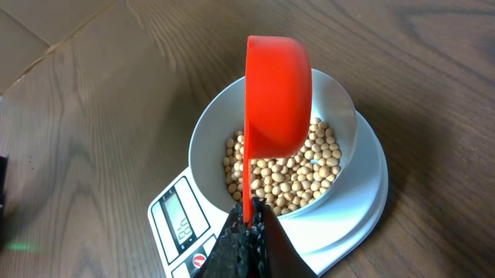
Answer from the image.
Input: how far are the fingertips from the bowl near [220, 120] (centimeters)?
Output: 12.9 cm
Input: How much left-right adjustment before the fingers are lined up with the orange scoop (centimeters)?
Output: 1.3 cm to the right
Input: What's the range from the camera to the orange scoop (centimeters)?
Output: 10.1 cm
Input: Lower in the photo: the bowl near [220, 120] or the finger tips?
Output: The finger tips
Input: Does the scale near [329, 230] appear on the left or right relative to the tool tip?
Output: Right
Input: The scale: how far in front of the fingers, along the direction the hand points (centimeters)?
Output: 5.7 cm
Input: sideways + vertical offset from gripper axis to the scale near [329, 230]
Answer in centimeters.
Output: 5.7 cm to the right; 5.6 cm down
